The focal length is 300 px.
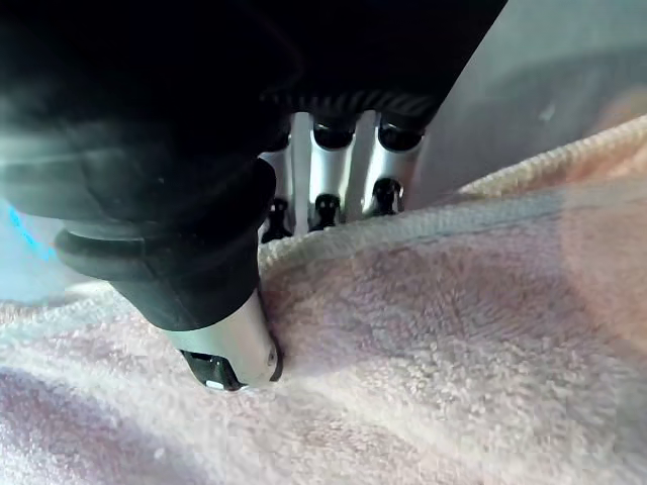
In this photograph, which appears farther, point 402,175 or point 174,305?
point 402,175

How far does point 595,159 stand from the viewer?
141mm

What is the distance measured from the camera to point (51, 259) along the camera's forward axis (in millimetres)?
147

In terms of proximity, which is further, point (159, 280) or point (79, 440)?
point (79, 440)

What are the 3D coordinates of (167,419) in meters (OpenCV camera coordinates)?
(-0.056, 0.064, 0.118)

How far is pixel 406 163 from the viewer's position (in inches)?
4.38

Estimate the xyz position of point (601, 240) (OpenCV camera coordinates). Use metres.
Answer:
(0.119, -0.005, 0.126)

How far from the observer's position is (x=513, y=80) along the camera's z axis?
13.7 cm

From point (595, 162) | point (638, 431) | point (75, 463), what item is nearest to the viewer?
point (638, 431)

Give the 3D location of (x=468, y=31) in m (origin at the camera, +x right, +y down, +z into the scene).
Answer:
(0.033, -0.048, 0.066)

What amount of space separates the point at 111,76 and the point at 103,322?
0.408 ft

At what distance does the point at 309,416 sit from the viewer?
4.20 inches

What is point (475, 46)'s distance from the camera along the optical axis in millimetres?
74

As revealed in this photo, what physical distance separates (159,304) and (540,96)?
174mm

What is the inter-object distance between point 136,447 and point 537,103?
0.728ft

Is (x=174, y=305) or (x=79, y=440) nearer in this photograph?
(x=174, y=305)

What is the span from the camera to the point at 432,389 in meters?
0.094

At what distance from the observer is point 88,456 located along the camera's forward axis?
0.382ft

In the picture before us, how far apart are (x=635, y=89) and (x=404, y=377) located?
171mm

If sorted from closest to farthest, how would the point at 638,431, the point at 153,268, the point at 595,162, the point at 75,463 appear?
the point at 153,268, the point at 638,431, the point at 75,463, the point at 595,162

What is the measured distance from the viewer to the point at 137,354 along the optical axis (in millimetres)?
122
